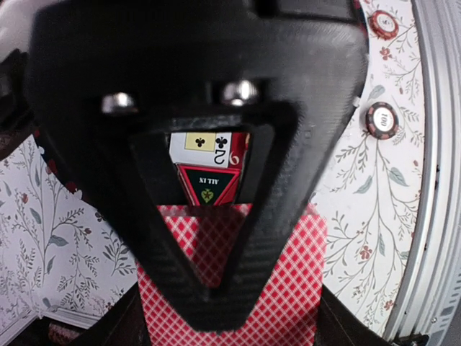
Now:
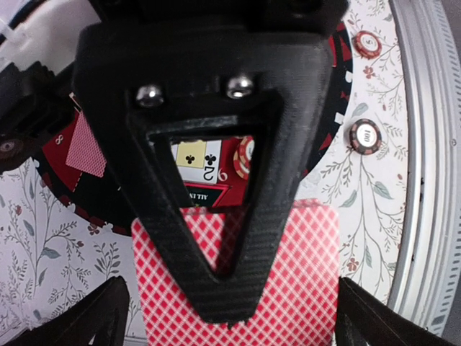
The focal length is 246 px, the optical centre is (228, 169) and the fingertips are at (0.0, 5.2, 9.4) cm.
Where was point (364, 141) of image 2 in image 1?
[380, 125]
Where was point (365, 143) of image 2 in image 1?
[382, 128]
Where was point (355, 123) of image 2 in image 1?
[372, 106]
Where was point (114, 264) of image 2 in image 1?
[122, 251]
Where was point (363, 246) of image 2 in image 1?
[377, 234]
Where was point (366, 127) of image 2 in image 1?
[383, 111]
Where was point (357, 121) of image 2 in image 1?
[374, 104]
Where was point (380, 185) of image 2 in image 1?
[396, 171]
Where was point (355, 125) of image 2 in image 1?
[372, 108]
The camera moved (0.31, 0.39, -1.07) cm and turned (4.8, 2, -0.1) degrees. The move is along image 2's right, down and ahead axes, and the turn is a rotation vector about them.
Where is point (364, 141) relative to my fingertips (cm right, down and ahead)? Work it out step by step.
In image 1: (380, 125)
Lens distortion: too large to triangulate
Depth by eye ≈ 24.3 cm
Right of the camera ≈ 15.0 cm
Down from the camera ≈ -3.1 cm
From the fingertips = (right, down, depth) − fingertips = (15.0, -3.1, 24.3) − (0.0, 5.2, 9.4) = (15.0, -8.3, 14.9) cm
Between the fingers? no
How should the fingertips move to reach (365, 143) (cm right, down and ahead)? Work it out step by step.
In image 1: (382, 128)
Lens distortion: too large to triangulate
Depth by eye ≈ 24.3 cm
Right of the camera ≈ 15.2 cm
Down from the camera ≈ -2.9 cm
From the fingertips = (right, down, depth) − fingertips = (15.2, -2.9, 24.3) − (0.0, 5.2, 9.4) = (15.2, -8.1, 14.9) cm
Between the fingers? no
